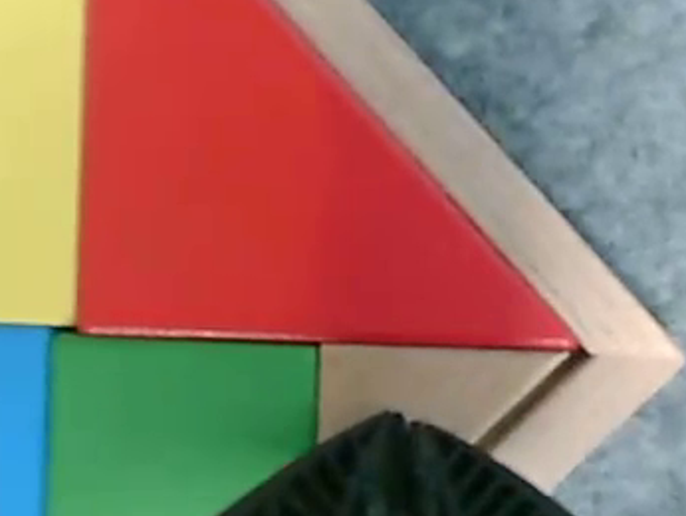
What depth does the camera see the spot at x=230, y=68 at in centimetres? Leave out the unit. 12.3
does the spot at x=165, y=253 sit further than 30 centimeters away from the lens no
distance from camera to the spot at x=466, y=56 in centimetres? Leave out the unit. 13.1
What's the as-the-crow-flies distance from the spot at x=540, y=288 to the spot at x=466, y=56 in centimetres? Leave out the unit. 3.6
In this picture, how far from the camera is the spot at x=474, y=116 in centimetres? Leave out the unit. 13.1
